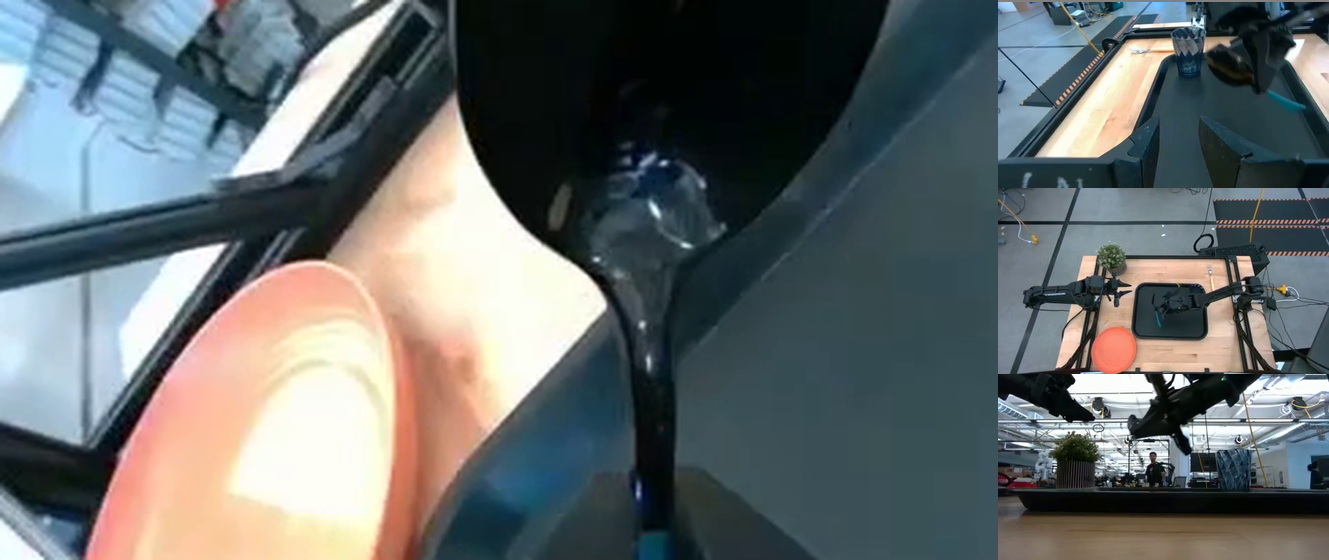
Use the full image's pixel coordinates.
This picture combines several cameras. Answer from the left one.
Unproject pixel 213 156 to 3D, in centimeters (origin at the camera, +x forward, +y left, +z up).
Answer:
(265.7, 83.1, 35.6)

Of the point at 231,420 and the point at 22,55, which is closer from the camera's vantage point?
the point at 231,420

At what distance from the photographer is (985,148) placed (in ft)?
0.75

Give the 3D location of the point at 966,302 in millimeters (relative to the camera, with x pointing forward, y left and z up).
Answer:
(213, -118, -6)

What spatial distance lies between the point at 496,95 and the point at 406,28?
390 mm

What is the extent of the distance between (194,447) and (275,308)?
89mm

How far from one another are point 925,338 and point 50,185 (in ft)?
16.51

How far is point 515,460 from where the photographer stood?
0.898 feet

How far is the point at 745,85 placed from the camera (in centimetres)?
10.9

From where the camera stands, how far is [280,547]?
0.39 m

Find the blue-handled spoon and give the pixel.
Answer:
[642,450]

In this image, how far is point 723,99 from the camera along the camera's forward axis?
0.11m

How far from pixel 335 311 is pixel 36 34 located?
2.25 m

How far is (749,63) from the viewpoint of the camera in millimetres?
108

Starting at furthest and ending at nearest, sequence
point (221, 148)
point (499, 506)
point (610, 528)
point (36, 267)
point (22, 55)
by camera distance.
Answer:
point (221, 148) → point (22, 55) → point (36, 267) → point (499, 506) → point (610, 528)

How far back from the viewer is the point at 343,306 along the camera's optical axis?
405mm

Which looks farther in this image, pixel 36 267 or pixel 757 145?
pixel 36 267

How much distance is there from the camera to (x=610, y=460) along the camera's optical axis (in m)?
0.27
